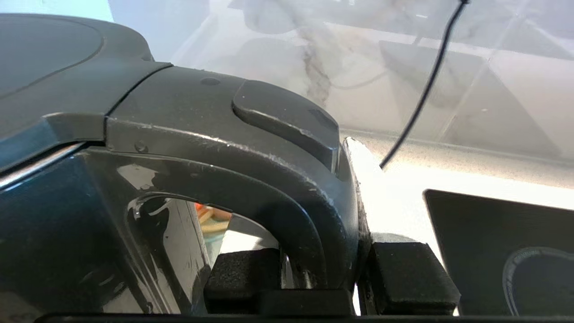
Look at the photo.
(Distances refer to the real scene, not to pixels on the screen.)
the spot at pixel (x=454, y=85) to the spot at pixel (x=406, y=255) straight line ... 41 cm
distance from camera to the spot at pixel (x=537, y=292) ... 36 cm
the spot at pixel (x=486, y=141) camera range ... 47 cm
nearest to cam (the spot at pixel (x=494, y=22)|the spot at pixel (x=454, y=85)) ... the spot at pixel (x=494, y=22)
